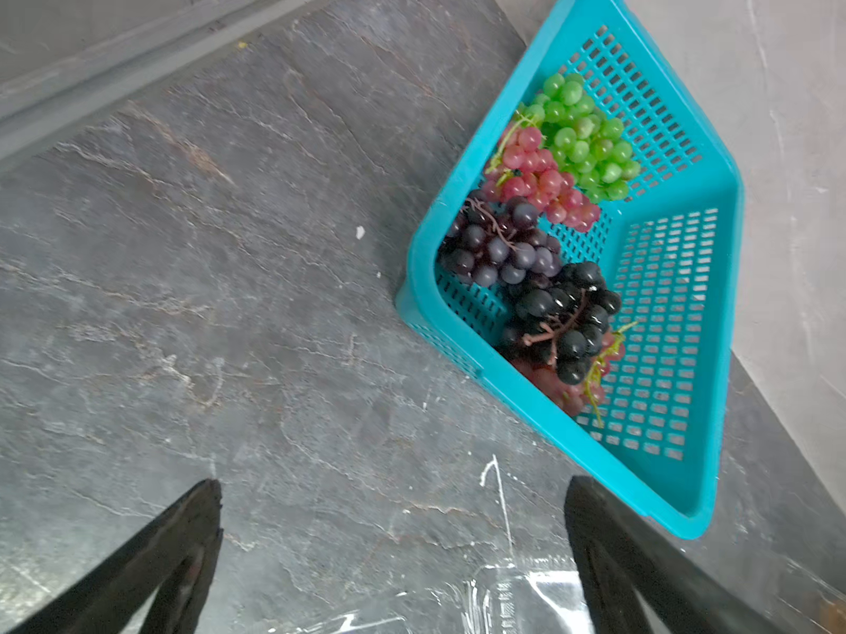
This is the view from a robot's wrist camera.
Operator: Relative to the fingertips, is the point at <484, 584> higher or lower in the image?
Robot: lower
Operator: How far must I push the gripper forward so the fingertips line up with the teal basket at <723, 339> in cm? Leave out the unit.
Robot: 17.6
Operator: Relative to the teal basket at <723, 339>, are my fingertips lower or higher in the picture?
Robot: lower
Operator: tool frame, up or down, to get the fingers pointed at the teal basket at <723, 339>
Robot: down
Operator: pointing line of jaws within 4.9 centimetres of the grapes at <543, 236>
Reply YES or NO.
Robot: NO
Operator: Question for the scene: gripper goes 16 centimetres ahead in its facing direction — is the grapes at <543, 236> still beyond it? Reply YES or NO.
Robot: YES
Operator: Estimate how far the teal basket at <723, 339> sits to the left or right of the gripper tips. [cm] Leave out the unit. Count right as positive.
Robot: +26.0
